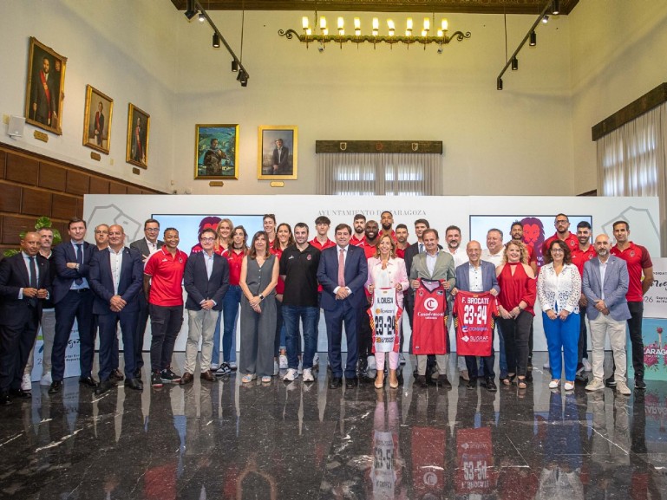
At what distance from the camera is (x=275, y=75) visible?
11.4 m

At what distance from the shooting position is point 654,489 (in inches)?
97.8

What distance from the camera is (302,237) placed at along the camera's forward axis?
4.81 meters

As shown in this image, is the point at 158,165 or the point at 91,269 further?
the point at 158,165

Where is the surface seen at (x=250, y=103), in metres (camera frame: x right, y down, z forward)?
(-2.04, -3.60, 11.37)

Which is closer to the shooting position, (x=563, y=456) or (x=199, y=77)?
(x=563, y=456)

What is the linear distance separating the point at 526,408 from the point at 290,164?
857 centimetres

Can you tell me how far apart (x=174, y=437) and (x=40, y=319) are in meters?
2.25

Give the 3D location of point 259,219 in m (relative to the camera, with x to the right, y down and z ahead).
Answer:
(-1.13, -0.47, 7.11)

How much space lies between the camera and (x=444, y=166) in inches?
445

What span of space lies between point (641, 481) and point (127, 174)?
9291 millimetres

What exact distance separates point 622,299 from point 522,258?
0.98 metres

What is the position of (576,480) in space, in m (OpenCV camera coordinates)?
(1.36, 1.29, 2.58)

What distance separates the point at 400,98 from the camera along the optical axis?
11.3 meters

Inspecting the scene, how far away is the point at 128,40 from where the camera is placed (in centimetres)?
914

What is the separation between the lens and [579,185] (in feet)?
35.8

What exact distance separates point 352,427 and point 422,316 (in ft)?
5.07

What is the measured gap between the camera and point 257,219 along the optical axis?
23.3 feet

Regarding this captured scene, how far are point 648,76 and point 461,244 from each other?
486 cm

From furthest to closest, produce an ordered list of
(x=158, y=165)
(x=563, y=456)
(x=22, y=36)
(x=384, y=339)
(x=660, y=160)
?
(x=158, y=165) > (x=660, y=160) > (x=22, y=36) > (x=384, y=339) > (x=563, y=456)

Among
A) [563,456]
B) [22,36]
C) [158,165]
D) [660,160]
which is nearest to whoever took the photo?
[563,456]

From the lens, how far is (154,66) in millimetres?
10301

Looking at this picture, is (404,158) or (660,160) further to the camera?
(404,158)
